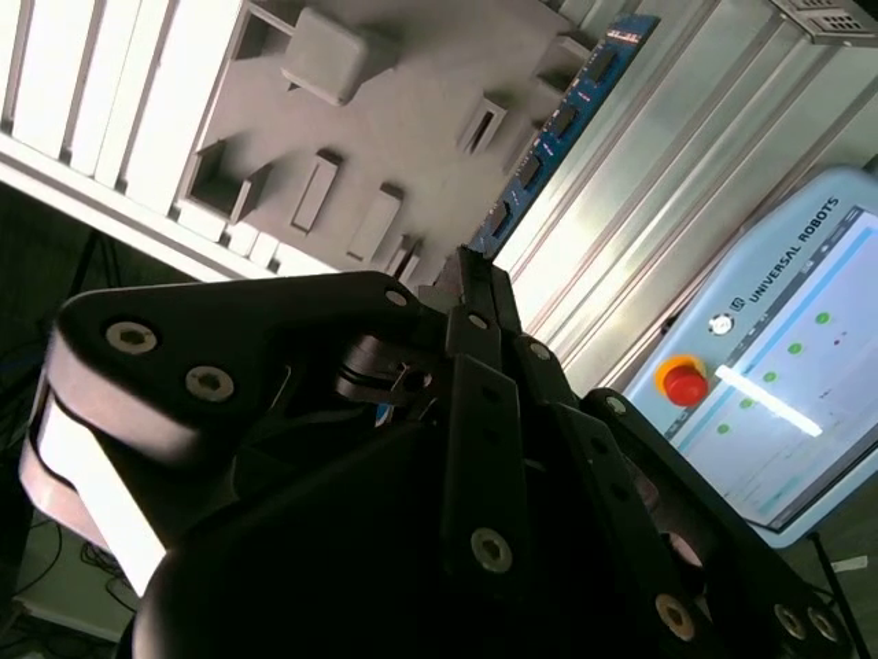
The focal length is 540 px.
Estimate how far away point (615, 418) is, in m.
0.119
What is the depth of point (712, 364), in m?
0.401
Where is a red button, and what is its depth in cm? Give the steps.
Location: (683, 383)
Opposite edges: (664, 385), (707, 385)
Span in pixels = 707 - 664 = 43 px
True span: about 2.9 cm
Depth = focal length * true span / span in pixels = 540 * 2.9 / 43 = 36.4 cm
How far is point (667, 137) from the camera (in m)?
0.356
